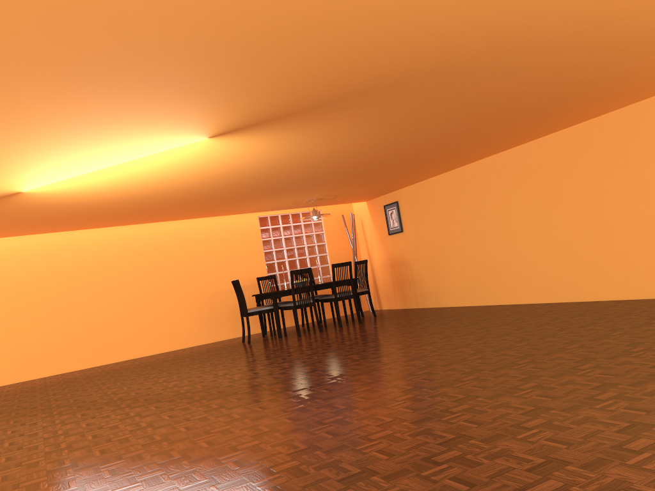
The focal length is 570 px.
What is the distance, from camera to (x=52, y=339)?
7.07 m

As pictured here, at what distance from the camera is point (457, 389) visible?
9.39ft

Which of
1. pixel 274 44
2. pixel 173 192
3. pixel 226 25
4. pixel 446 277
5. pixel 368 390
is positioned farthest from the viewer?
pixel 446 277

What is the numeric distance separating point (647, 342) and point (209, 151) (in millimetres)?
3119

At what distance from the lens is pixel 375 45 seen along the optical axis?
269cm

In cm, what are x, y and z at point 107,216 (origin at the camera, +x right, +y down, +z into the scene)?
(-244, -32, 631)

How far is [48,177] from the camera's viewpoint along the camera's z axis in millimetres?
4168

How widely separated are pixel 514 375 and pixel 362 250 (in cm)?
630

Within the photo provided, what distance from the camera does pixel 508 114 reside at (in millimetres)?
4561

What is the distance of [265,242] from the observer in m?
8.55

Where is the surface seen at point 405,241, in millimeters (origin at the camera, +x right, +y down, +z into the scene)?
(1117, -60, 8151)

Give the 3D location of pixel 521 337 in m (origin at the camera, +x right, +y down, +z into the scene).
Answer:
(1.41, 0.67, 4.12)

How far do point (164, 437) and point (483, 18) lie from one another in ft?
8.33

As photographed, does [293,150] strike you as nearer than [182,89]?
No

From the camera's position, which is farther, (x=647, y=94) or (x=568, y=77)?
(x=647, y=94)

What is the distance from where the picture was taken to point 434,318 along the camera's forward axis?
21.0 ft

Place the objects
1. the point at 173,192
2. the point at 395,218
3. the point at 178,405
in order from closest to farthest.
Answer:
the point at 178,405, the point at 173,192, the point at 395,218

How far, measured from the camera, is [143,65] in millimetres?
2497

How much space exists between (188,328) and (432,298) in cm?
339

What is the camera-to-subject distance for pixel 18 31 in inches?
79.9

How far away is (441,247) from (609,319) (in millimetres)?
3326

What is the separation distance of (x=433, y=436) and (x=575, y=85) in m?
2.96

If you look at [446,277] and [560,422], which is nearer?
[560,422]
